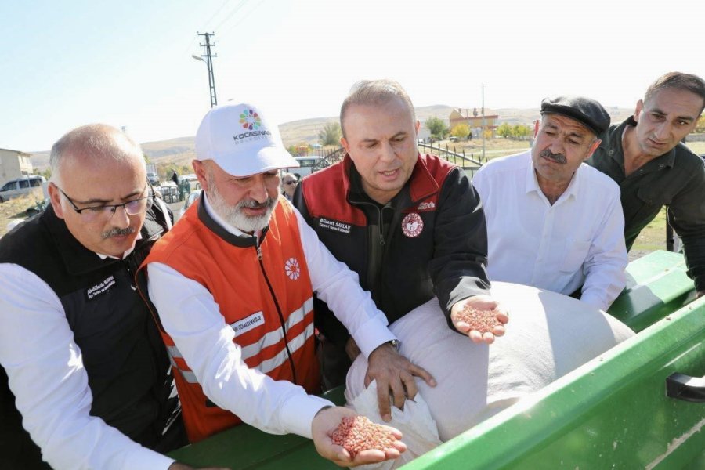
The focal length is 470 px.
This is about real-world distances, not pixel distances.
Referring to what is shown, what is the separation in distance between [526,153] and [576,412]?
201 centimetres

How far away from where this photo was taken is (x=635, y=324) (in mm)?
2420

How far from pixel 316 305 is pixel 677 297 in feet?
6.94

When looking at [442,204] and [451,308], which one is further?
[442,204]

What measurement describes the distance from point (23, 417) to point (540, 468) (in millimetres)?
1421

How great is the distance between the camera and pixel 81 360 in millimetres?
1519

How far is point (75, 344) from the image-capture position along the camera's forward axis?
60.6 inches

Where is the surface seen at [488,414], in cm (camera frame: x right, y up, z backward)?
(41, -55, -142)

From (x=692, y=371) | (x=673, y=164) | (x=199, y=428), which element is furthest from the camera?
(x=673, y=164)

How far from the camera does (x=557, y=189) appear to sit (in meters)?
2.63

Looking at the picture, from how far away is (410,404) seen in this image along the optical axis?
153 cm

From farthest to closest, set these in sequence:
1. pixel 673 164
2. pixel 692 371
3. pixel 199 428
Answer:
pixel 673 164 > pixel 199 428 > pixel 692 371

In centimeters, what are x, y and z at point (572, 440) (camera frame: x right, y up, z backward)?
(52, -49, -112)

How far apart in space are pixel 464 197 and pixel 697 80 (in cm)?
193

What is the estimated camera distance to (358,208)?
83.9 inches

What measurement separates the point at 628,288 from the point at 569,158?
904 mm

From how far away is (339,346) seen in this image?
238 cm

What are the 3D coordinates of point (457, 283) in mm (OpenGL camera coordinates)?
(409, -192, -1834)

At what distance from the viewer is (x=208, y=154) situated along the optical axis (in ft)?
5.74

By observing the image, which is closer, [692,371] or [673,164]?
[692,371]

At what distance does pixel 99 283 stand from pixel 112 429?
50cm

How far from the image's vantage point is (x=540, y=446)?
104 cm

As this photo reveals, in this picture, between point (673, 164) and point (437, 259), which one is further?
point (673, 164)
